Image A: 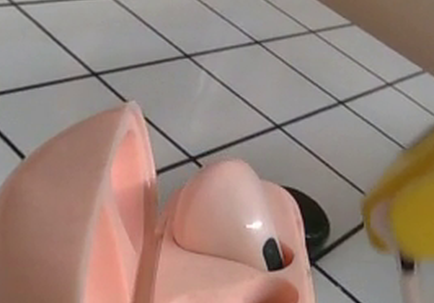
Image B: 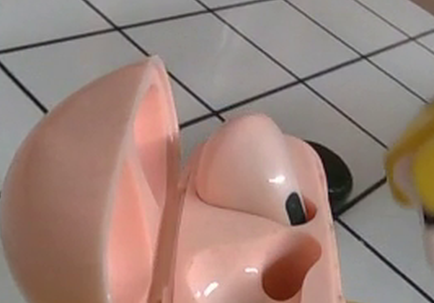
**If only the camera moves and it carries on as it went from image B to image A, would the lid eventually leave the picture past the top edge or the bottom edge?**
the bottom edge

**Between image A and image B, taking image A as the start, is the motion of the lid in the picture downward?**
no

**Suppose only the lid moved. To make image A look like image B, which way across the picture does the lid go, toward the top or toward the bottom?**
toward the top

